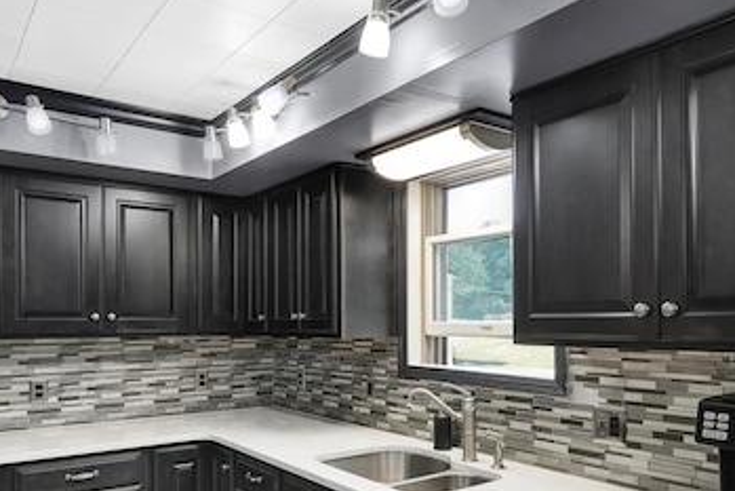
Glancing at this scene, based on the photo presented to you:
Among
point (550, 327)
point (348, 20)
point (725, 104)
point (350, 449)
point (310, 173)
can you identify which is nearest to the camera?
point (725, 104)

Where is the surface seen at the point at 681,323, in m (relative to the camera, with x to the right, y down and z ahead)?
(0.77, 0.19, 1.51)

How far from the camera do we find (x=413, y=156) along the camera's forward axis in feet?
8.62

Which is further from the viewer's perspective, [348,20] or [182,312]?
[182,312]

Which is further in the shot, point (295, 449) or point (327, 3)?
point (295, 449)

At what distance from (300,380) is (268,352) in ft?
1.29

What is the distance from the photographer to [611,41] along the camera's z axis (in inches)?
65.0

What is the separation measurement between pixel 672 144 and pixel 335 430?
2172 millimetres

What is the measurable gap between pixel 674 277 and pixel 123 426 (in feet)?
9.56

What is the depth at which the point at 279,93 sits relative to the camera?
7.73 feet

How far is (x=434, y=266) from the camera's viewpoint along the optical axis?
307 centimetres

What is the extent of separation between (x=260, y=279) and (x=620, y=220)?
229 cm

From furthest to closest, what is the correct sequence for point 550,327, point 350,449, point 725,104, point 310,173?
point 310,173, point 350,449, point 550,327, point 725,104

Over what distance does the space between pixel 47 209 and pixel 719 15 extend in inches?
118

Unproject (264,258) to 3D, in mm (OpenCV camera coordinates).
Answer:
(-543, 80, 3561)

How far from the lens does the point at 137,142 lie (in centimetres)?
331

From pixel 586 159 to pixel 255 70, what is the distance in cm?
150

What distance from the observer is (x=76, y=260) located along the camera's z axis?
131 inches

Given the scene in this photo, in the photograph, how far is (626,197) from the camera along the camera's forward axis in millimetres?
1671

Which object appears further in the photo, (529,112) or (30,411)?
(30,411)

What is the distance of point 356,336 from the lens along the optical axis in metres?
2.98

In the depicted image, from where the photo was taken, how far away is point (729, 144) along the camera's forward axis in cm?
144

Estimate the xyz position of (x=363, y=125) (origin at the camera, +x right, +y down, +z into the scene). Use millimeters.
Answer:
(-6, -436, 2466)
